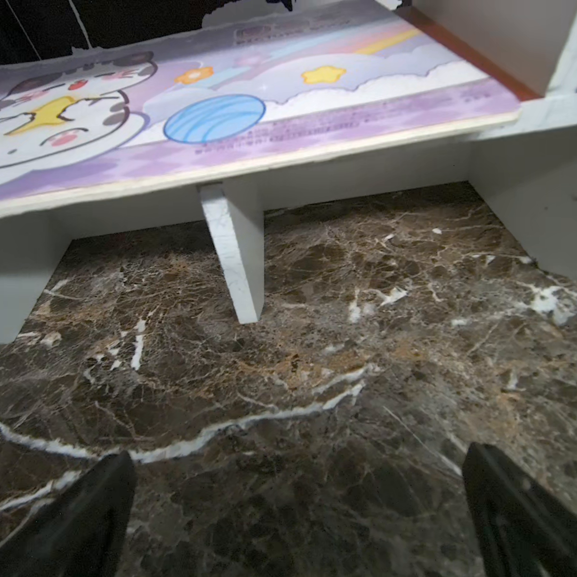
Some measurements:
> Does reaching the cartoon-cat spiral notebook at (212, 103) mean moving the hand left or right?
left
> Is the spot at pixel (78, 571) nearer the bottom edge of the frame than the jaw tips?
yes
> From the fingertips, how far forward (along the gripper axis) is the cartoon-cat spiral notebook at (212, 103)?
~8.8 cm
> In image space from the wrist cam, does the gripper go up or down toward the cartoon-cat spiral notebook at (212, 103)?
up
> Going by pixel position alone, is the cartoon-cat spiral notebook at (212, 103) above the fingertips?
yes
